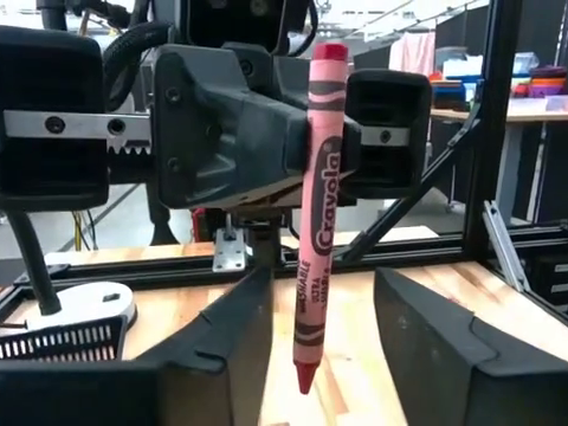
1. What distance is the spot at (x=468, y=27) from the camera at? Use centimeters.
Approx. 295.7cm
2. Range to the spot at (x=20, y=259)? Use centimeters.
Approx. 276.2cm
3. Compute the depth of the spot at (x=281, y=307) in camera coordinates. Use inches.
Approx. 21.0in
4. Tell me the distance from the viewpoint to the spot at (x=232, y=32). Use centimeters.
Approx. 17.2cm
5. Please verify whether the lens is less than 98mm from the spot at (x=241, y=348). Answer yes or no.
Yes
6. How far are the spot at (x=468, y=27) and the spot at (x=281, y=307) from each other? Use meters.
Approx. 3.231m
